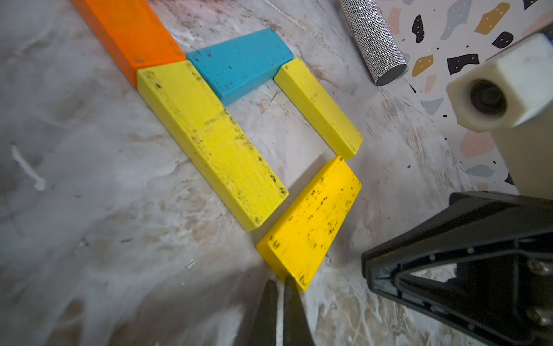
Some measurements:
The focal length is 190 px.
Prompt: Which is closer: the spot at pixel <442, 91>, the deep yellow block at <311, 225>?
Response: The deep yellow block at <311, 225>.

